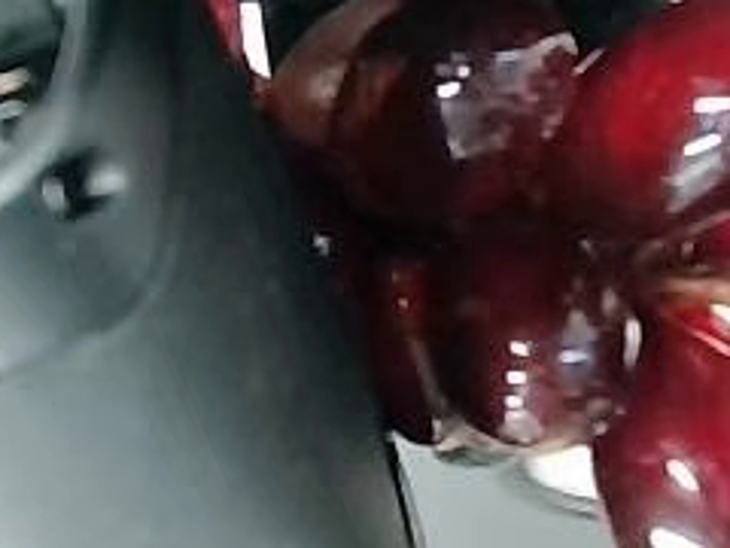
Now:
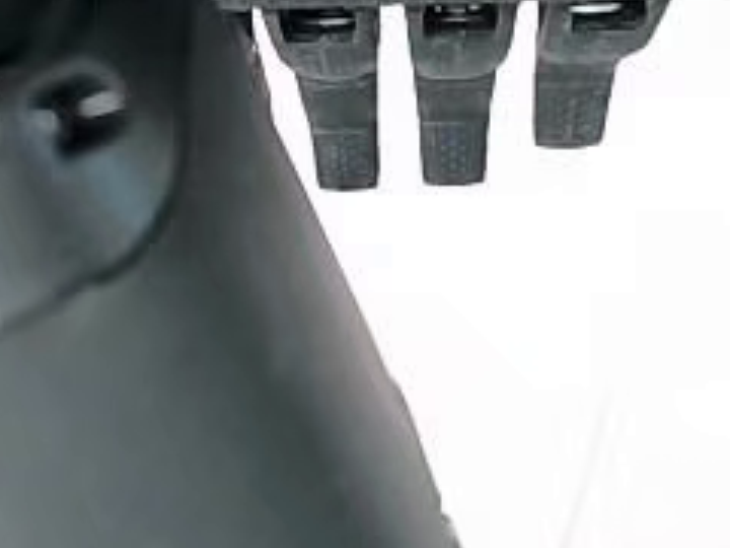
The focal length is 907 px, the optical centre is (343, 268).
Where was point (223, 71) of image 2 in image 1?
on the gripper
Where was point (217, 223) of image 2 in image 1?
on the gripper
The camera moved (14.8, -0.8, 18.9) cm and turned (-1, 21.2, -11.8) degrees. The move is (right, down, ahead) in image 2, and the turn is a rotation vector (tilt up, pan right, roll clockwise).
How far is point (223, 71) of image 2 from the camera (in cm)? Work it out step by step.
Same point in image 1: it moves with the camera, so can't triangulate
Depth by eye ≈ 6.1 cm
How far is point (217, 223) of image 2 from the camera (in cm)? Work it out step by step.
Same point in image 1: it moves with the camera, so can't triangulate
Depth by eye ≈ 5.9 cm
